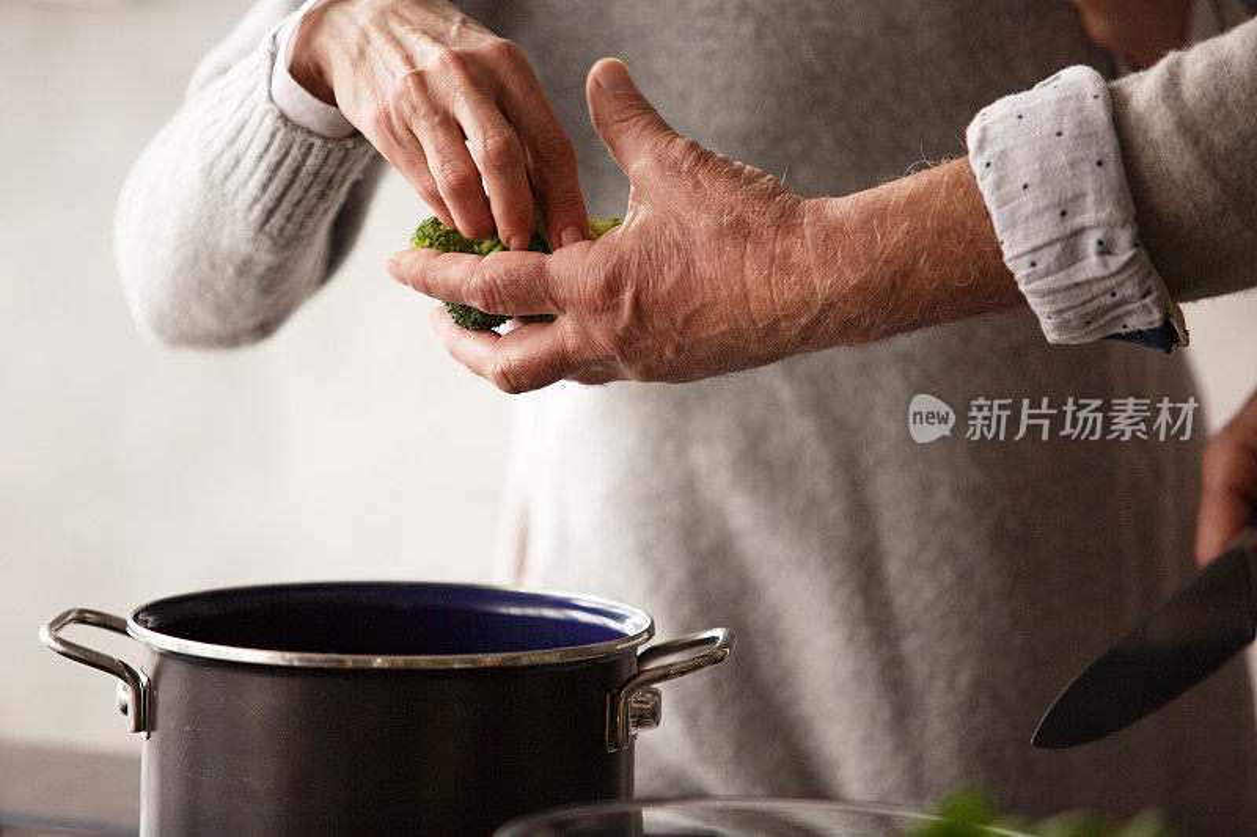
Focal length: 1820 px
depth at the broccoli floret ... 0.870 m
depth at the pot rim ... 0.681 m
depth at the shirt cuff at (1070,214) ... 0.729 m
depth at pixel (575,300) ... 0.817 m
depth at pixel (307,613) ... 0.858 m
